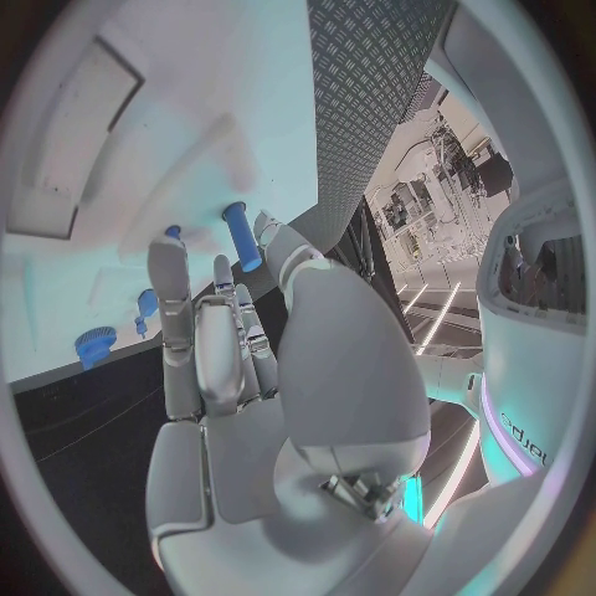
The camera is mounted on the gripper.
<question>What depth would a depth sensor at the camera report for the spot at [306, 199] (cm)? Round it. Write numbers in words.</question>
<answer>Nineteen centimetres.</answer>
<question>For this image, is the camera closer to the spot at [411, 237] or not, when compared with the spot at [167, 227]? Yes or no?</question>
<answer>No.</answer>
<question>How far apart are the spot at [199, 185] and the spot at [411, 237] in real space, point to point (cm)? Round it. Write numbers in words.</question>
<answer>Three hundred fifty-eight centimetres.</answer>
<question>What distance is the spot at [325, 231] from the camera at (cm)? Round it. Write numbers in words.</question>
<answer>Thirty-six centimetres.</answer>
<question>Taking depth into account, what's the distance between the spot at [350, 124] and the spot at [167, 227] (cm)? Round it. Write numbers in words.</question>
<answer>Sixteen centimetres.</answer>
